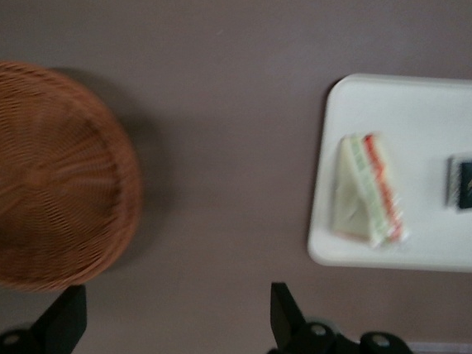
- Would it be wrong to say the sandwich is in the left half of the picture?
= yes
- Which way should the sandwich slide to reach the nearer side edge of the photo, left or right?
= right
